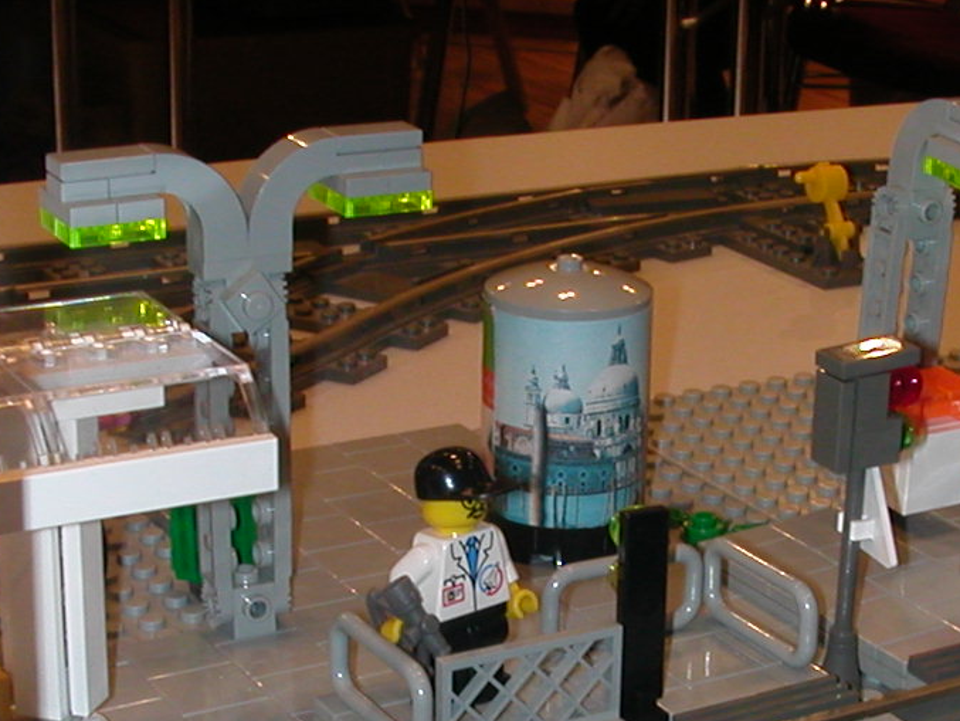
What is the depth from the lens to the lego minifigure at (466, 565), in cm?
38.4
